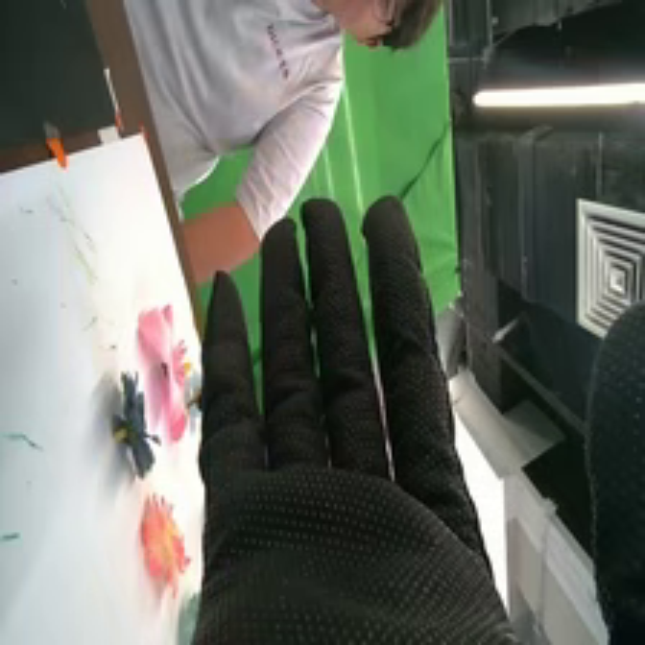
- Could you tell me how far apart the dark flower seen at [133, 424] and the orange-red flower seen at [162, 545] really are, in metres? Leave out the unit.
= 0.06
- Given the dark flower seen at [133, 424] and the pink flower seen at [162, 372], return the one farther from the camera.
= pink flower
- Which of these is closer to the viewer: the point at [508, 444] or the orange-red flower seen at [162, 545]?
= orange-red flower seen at [162, 545]
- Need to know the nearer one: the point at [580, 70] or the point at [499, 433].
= point at [580, 70]
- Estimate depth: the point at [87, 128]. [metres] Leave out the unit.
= 0.28
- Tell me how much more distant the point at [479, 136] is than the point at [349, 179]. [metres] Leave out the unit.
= 1.16
